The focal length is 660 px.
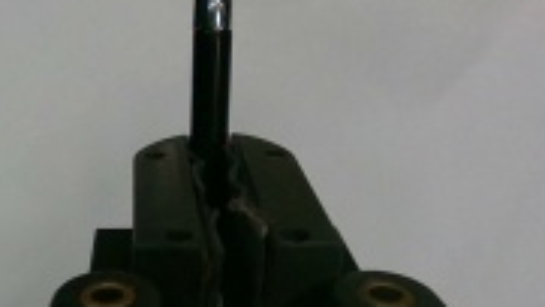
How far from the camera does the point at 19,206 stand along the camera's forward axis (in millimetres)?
232

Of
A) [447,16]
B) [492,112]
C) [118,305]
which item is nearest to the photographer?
[118,305]

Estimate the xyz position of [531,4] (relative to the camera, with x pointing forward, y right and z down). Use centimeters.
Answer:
(30.5, 10.8, -6.3)

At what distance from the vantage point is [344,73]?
0.278 m

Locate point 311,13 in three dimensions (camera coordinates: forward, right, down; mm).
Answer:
(292, 15, -60)

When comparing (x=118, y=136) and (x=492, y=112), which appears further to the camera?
(x=492, y=112)

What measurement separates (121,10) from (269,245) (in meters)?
0.227

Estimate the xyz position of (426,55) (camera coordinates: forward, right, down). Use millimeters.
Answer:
(286, 61, -40)

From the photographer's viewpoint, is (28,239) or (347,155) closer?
(28,239)

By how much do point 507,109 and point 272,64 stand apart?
92mm

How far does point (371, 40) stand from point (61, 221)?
0.488ft

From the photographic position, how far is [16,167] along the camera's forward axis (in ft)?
0.788

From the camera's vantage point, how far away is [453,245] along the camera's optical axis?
244 millimetres

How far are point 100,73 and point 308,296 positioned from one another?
20.7 cm

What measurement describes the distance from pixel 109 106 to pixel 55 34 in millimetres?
46

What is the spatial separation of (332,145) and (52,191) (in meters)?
0.108

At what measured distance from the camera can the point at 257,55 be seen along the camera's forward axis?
0.278 meters

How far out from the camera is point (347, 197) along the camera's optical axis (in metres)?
0.249

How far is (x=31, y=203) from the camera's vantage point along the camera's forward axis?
9.19 inches

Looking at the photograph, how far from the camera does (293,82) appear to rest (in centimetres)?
27.3

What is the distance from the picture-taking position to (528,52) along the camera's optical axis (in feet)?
0.957

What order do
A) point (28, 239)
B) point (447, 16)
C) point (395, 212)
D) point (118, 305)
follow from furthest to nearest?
point (447, 16), point (395, 212), point (28, 239), point (118, 305)

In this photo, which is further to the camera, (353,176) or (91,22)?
(91,22)
